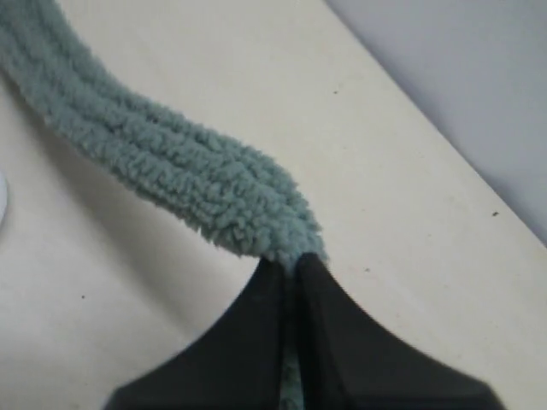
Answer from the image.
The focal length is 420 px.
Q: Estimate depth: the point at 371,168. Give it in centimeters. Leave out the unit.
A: 31.7
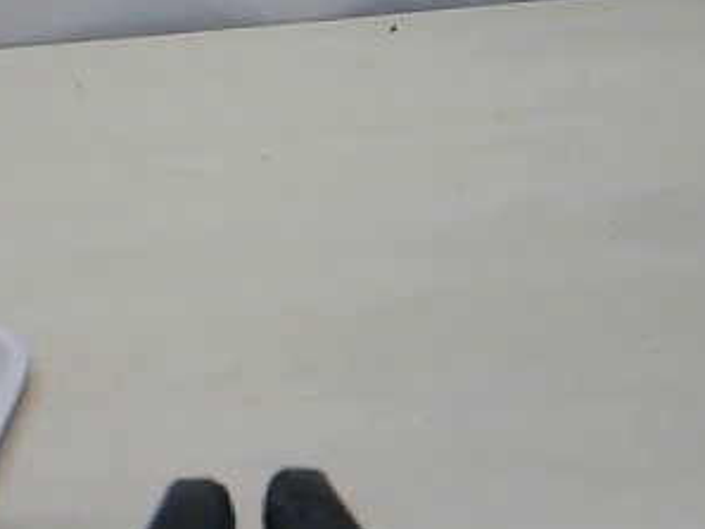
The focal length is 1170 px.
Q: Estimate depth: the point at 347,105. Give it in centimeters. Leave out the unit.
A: 60.5
